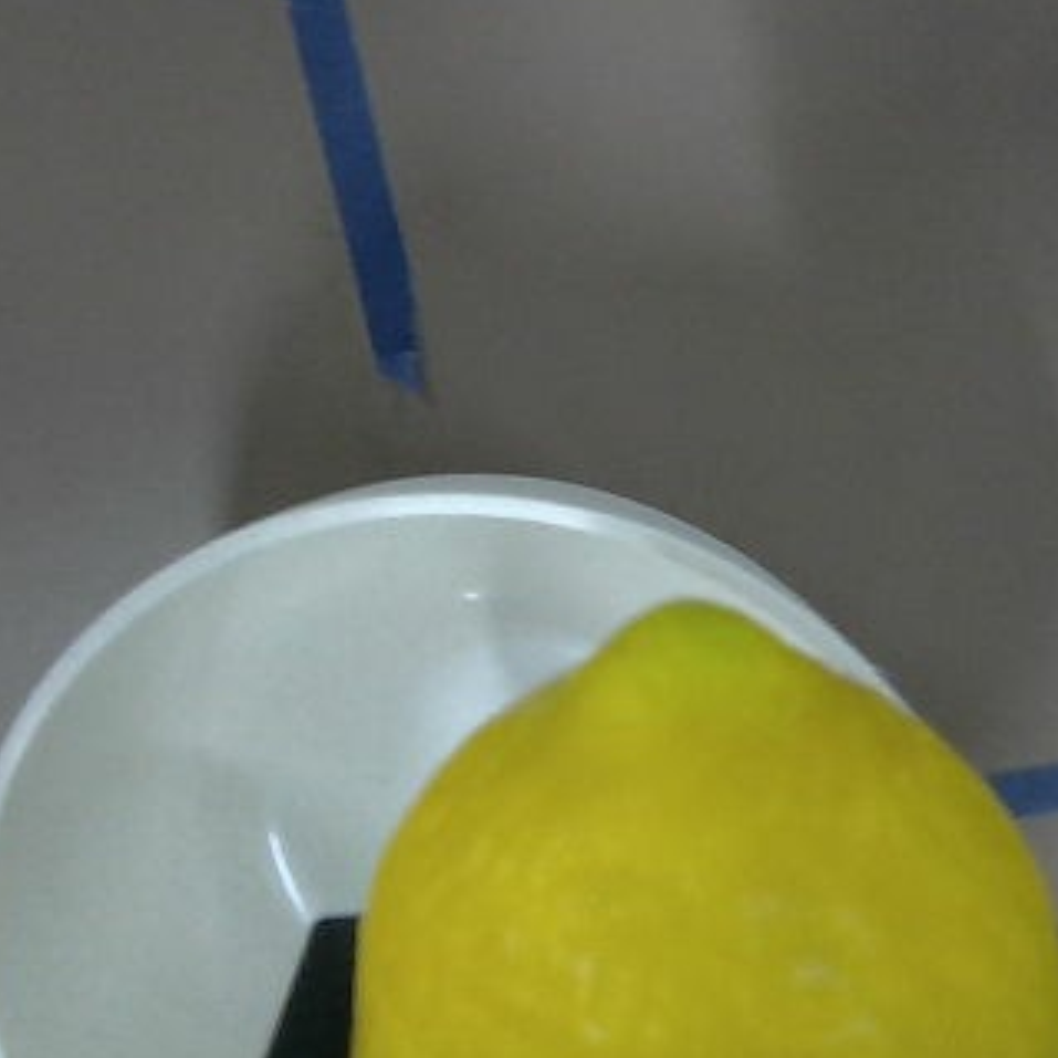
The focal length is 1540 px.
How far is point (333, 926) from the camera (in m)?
0.142
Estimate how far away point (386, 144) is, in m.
0.265
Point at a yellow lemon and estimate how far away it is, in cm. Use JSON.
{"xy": [714, 950], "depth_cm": 11.7}
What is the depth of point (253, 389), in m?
0.278
